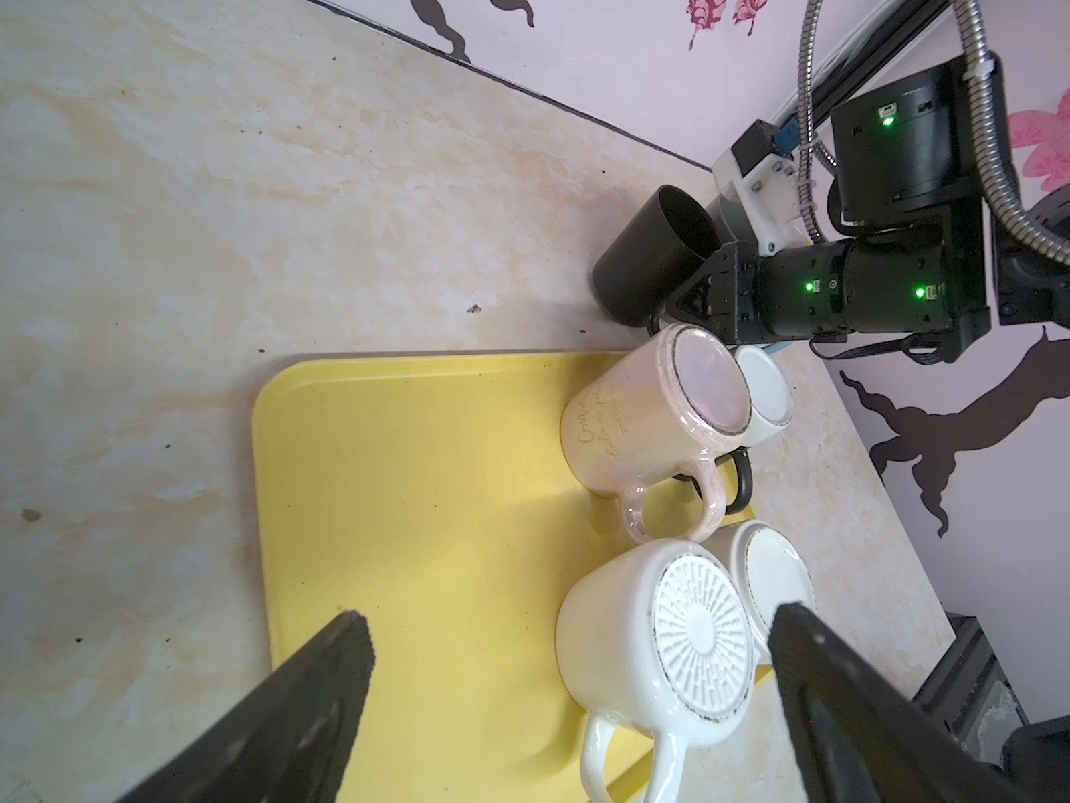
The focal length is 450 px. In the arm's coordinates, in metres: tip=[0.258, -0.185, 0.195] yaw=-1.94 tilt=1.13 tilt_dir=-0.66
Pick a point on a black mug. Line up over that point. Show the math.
Black mug: pixel (649, 265)
Going straight down, the gripper lands at: (374, 675)
Error right in the image: about 0.150 m
Error up in the image: about 0.284 m
Image right, in the arm's axes = (cos(yaw), sin(yaw)) = (cos(-1.94), sin(-1.94)) = (-0.361, -0.933)
Image up, in the arm's axes = (-sin(yaw), cos(yaw)) = (0.933, -0.361)
Move = error right * image right + error up * image up = 0.150 * (-0.361, -0.933) + 0.284 * (0.933, -0.361) = (0.211, -0.242) m
Target = tip + move = (0.258, -0.185) + (0.211, -0.242) = (0.469, -0.427) m
Distance to move = sqrt(0.211^2 + (-0.242)^2) = 0.321 m
Lined up already (within 0.02 m)? 0.321 >= 0.02, so no
